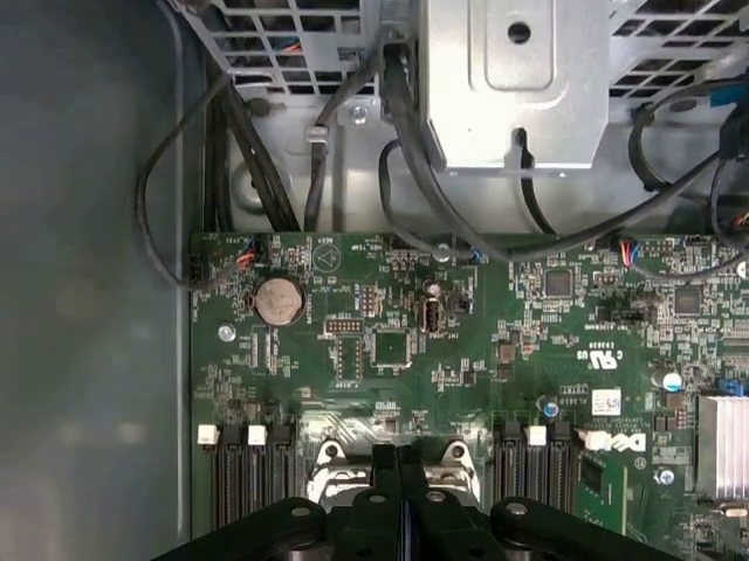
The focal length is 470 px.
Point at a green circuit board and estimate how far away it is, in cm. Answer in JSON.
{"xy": [406, 345], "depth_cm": 20.5}
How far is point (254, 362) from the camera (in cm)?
20.5
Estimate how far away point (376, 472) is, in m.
0.135
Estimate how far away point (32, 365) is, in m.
0.113
